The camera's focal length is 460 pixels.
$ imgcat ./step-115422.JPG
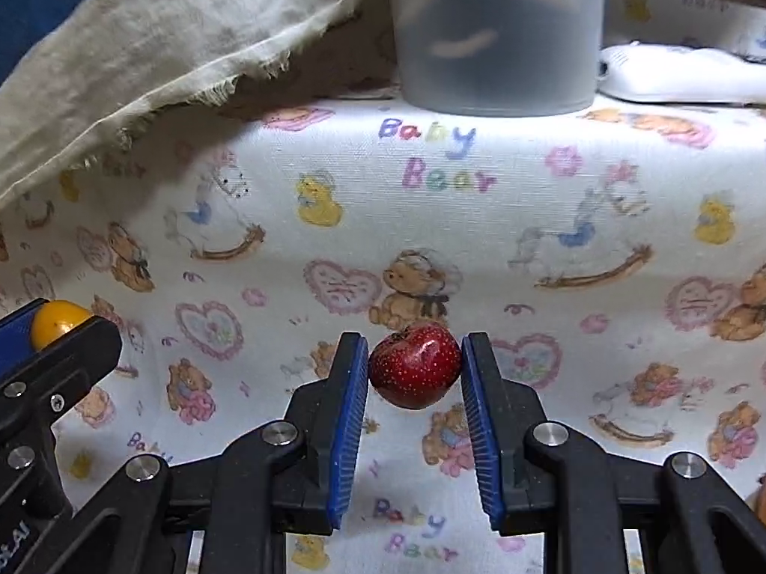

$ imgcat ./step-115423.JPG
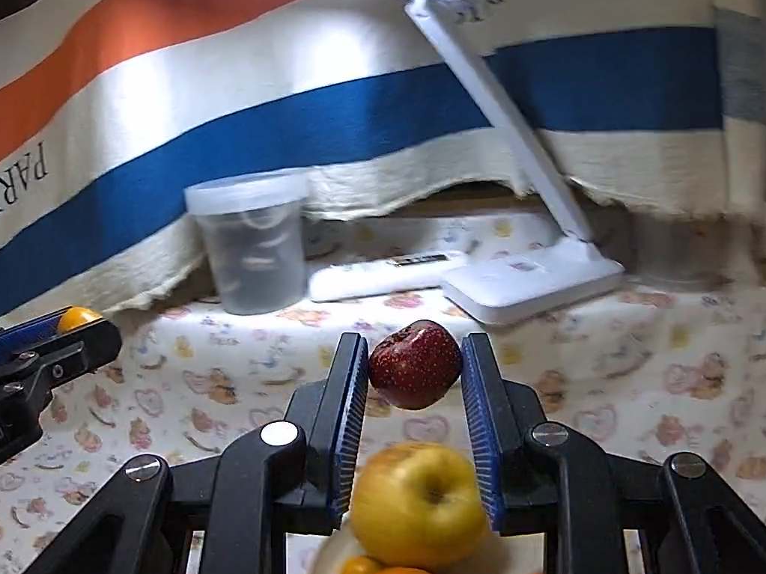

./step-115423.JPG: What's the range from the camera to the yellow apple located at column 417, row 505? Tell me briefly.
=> Depth: 22.3 cm.
